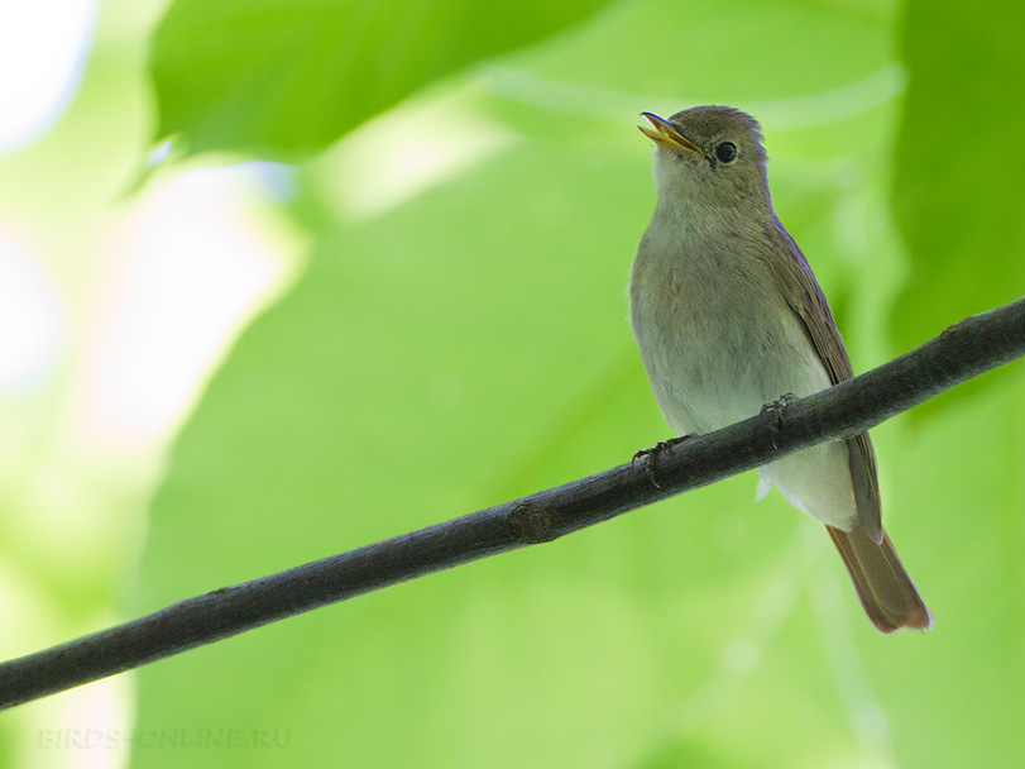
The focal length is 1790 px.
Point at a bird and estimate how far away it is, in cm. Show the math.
Position in the image: (751, 334)
Edges: (652, 114), (887, 630)
Span in the image = sqrt((887 - 652)^2 + (630 - 114)^2) = 567 px
Real span ≈ 12.3 cm
Distance from the camera = focal length * real span / span in the image = 1790 * 12.3 / 567 = 38.8 cm
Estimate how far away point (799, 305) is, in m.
0.389
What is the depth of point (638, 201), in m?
0.320
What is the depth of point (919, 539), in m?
0.300
